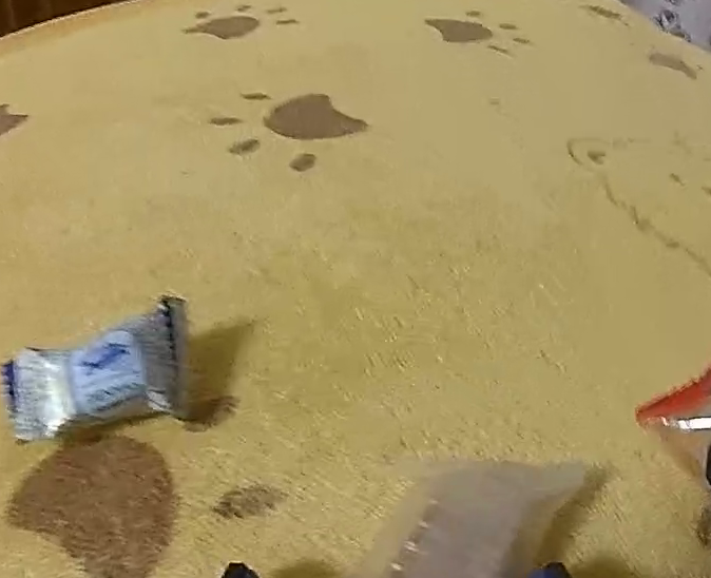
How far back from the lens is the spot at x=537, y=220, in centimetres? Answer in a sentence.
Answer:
In camera coordinates, the spot at x=537, y=220 has a depth of 21 centimetres.
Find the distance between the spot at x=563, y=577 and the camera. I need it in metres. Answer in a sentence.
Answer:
From the lens, the spot at x=563, y=577 is about 0.10 metres away.
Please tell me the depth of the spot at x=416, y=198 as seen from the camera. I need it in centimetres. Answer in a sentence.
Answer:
From where the picture was taken, the spot at x=416, y=198 is about 22 centimetres away.
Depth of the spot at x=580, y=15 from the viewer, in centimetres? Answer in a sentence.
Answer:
The distance from the camera to the spot at x=580, y=15 is 40 centimetres.
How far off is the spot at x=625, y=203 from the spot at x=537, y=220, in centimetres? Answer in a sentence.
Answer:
The spot at x=625, y=203 lies at a distance from the spot at x=537, y=220 of about 4 centimetres.
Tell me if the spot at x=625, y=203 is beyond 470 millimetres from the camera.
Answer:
Nope
